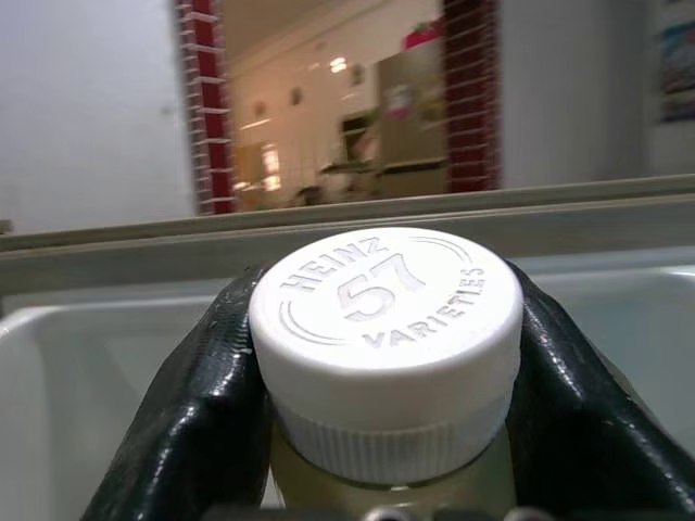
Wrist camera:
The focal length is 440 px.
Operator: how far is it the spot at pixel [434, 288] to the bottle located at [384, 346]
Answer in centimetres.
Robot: 1.4 centimetres.
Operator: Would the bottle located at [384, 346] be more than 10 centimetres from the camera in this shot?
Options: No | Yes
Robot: No
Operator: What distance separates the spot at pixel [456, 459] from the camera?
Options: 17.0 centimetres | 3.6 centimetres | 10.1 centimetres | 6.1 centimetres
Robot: 6.1 centimetres
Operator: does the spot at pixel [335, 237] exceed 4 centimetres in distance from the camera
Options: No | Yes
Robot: Yes
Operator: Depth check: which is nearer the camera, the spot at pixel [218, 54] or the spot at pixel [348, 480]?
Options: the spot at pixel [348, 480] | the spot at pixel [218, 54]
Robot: the spot at pixel [348, 480]
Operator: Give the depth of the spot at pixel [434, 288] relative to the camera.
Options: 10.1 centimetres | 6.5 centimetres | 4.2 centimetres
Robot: 6.5 centimetres
